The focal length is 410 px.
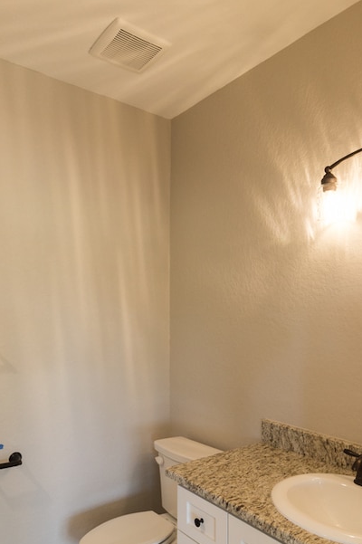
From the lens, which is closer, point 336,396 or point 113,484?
point 336,396

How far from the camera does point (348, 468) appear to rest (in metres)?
1.42

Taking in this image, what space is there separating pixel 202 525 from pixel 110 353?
43.3 inches

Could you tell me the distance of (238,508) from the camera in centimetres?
114

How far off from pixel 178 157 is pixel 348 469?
1861 mm

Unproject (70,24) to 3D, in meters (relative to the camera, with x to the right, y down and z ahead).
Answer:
(-0.44, -0.99, 1.76)

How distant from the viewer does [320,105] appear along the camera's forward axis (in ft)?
5.44

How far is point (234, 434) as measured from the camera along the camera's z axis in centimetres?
192

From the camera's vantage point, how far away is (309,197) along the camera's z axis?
1669 mm

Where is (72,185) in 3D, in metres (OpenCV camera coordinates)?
(-0.55, -0.44, 2.15)

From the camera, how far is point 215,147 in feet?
7.19

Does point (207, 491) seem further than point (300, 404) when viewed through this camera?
No

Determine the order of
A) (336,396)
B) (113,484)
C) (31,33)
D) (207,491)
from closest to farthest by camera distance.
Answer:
(207,491) < (336,396) < (31,33) < (113,484)

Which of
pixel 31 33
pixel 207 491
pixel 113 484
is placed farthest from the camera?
pixel 113 484

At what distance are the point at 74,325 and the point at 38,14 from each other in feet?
4.39

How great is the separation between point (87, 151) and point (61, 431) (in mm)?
1445

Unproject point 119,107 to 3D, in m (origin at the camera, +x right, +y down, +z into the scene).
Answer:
(-0.34, -0.90, 2.35)

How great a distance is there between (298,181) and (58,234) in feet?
3.87

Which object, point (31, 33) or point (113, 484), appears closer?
point (31, 33)

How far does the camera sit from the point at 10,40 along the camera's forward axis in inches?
73.3

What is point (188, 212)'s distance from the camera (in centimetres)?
236

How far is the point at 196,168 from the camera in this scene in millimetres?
2320

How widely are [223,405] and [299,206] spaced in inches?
40.7
